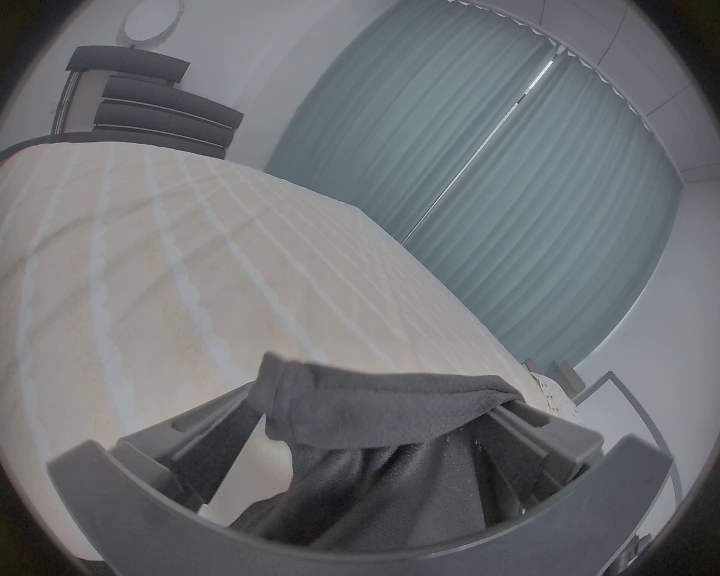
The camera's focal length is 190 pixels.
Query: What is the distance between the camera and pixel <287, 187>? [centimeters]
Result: 56.4 centimeters.
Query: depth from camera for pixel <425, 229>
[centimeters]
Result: 127.5 centimeters.
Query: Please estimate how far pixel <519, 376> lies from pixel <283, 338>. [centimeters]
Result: 94.9 centimeters.
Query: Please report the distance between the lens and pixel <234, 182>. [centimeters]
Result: 35.0 centimeters.
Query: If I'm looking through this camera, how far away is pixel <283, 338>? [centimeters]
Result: 16.8 centimeters.
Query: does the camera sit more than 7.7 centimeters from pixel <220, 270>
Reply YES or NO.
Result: YES.
